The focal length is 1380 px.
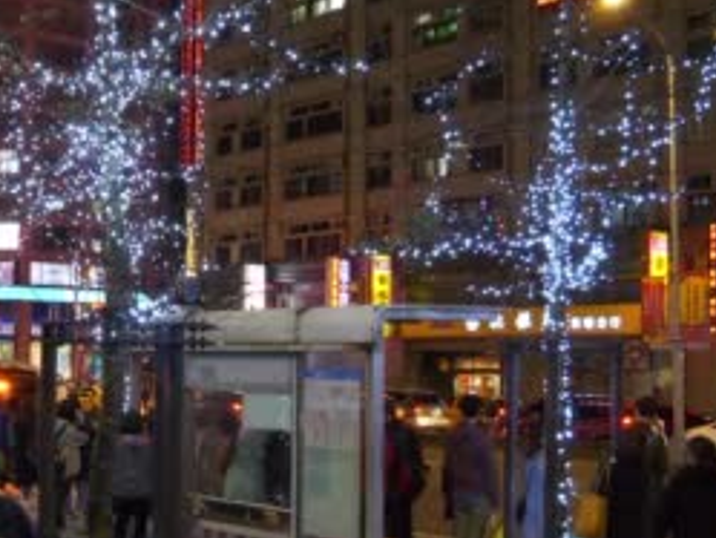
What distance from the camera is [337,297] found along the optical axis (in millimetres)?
46110

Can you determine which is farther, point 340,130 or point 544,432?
point 340,130

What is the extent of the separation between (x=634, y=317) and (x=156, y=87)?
36249 mm

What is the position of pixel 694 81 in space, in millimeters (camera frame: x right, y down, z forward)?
(10369, -5795, 45532)

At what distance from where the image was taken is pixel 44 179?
23.5 metres

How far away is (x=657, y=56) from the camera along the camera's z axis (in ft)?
151

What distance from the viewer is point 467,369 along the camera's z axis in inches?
2156

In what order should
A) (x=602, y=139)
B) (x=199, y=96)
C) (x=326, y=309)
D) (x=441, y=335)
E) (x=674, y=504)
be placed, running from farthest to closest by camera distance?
(x=441, y=335)
(x=602, y=139)
(x=199, y=96)
(x=326, y=309)
(x=674, y=504)

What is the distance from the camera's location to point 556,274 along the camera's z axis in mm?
13619

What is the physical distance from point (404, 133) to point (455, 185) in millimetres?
3523

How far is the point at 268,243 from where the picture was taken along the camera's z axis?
61.0 m

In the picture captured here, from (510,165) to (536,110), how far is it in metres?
4.85

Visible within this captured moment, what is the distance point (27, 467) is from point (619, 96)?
27172 mm

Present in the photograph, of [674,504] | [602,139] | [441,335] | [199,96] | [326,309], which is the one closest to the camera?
[674,504]

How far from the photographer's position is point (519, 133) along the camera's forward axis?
50475mm

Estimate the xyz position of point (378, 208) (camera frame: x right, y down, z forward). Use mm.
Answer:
(747, -2380, 55658)

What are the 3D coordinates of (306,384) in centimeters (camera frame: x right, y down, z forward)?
(-48, 106, 1278)

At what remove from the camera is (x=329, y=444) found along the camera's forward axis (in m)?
12.5

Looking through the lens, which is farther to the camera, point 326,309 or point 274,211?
point 274,211

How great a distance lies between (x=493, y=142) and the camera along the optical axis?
52.5 meters

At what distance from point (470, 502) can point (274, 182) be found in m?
49.1

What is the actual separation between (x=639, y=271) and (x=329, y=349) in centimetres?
3515

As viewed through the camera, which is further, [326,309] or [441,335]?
[441,335]
